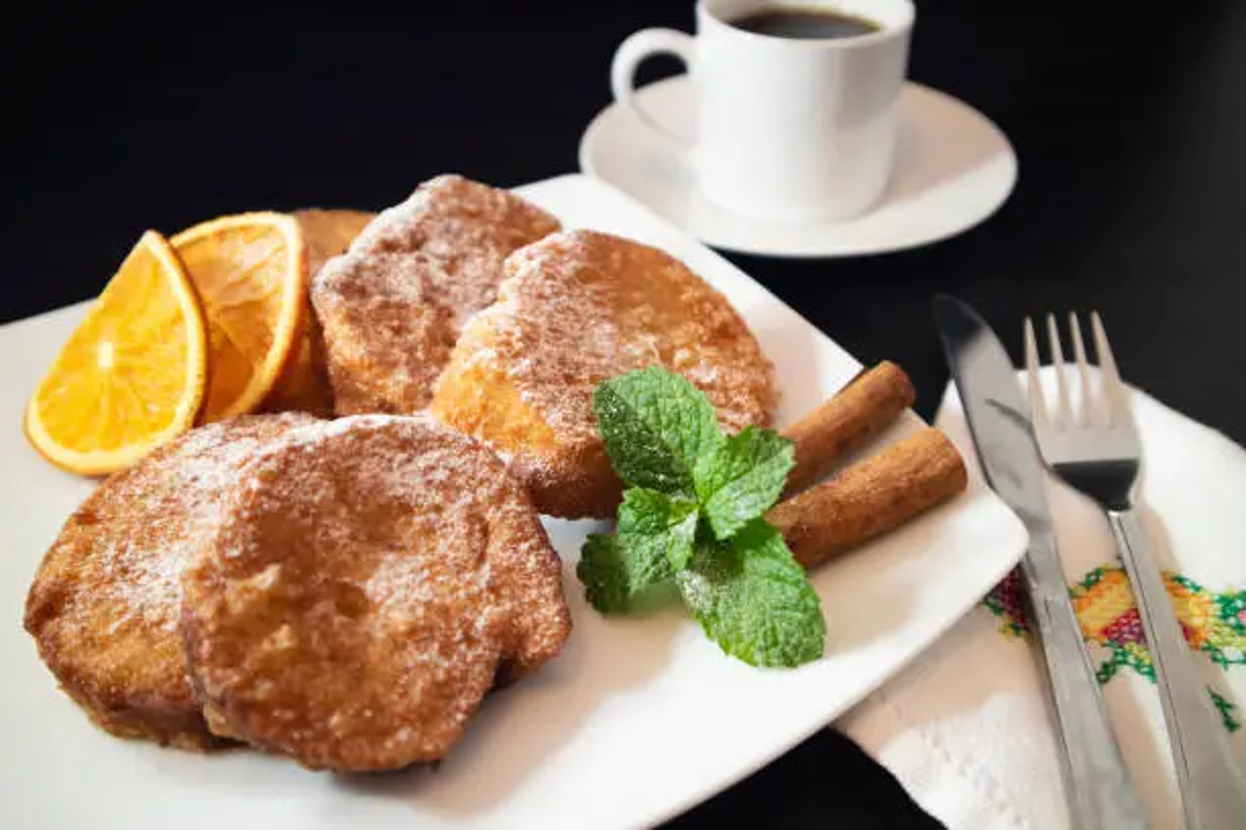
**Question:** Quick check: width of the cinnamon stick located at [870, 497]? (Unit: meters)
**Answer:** about 0.017 m

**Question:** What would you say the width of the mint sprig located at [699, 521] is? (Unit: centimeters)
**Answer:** about 5.3 cm

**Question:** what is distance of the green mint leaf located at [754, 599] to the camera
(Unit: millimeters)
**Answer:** about 362 mm

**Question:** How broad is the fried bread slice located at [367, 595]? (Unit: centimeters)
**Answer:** about 7.7 cm

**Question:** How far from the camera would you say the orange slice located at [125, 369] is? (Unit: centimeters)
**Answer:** about 42.2 cm

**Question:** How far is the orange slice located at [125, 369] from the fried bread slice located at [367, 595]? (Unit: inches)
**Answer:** about 4.5 in

